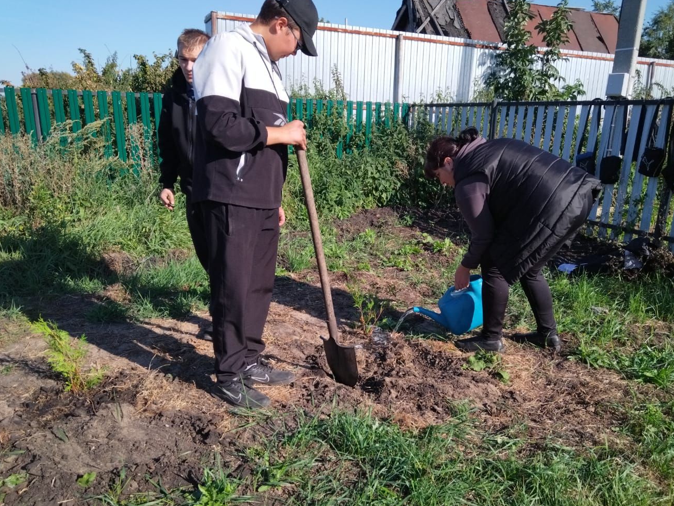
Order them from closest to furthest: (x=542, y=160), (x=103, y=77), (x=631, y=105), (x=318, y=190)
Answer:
(x=542, y=160), (x=631, y=105), (x=318, y=190), (x=103, y=77)

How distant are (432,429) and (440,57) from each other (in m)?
12.9

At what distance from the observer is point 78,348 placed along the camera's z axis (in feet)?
9.24

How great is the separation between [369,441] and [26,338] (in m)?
2.46

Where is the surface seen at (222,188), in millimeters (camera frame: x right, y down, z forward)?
(-515, -290, 2311)

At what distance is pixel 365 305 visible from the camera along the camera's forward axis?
3.96 m

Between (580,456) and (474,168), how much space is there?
1606mm

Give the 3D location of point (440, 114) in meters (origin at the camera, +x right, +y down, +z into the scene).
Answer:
(1.71, -2.28, 8.38)

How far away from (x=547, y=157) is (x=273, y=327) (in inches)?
83.0

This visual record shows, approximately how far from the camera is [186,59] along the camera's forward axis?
10.4ft

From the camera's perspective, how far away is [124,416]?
94.7 inches

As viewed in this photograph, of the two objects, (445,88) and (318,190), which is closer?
(318,190)

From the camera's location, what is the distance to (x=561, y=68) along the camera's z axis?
15.1 metres

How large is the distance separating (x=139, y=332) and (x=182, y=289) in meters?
0.81

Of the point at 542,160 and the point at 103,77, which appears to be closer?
the point at 542,160

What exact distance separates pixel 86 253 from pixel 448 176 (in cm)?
344

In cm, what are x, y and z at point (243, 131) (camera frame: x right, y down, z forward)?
(-40, -52, 220)

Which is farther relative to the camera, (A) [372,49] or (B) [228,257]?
(A) [372,49]

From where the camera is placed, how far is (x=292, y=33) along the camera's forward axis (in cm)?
243

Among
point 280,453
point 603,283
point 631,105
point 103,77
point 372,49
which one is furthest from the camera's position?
point 372,49

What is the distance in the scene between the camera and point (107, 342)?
330 centimetres

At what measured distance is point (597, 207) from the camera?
5.68 meters

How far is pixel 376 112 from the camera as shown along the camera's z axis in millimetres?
8674
